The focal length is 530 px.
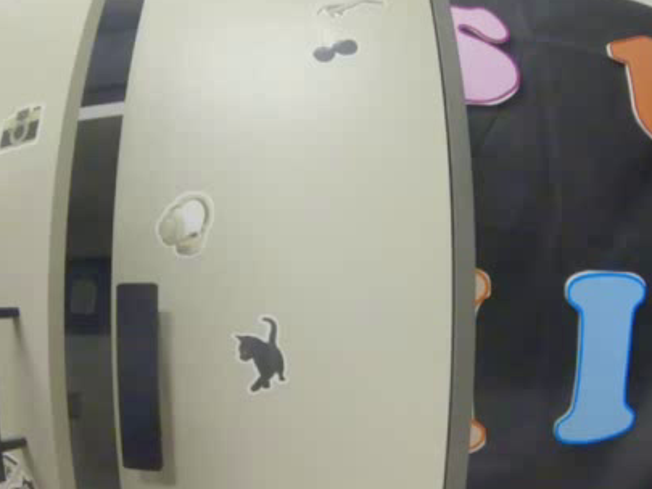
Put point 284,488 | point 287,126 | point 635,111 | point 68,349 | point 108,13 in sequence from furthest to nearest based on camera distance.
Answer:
point 635,111 > point 68,349 > point 108,13 > point 287,126 > point 284,488

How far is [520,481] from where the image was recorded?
688 millimetres

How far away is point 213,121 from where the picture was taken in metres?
0.389

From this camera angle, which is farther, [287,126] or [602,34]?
[602,34]

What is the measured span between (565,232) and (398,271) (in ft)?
1.600

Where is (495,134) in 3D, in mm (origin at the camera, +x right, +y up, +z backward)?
(259, 203, -759)

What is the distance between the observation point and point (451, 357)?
14.02 inches

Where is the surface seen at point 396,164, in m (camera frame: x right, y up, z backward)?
(0.053, 0.069, -0.382)

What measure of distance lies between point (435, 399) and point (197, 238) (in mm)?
219

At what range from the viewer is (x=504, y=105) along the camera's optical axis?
0.766 metres

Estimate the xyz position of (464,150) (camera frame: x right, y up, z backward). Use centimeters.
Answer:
(10.6, 8.6, -38.8)

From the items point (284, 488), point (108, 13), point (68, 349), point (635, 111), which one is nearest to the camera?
point (284, 488)

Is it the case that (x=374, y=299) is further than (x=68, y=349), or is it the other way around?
(x=68, y=349)

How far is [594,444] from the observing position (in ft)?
2.267

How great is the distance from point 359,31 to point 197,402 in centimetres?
36.3

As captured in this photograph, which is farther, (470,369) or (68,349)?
(68,349)

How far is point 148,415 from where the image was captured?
328 millimetres

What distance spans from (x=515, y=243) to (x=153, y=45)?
57.2cm

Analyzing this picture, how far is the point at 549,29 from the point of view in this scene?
2.599 feet

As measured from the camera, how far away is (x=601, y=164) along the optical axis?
749 mm

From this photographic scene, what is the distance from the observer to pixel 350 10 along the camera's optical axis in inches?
16.16

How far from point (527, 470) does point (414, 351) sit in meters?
0.519

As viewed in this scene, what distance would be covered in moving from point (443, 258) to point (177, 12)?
337mm
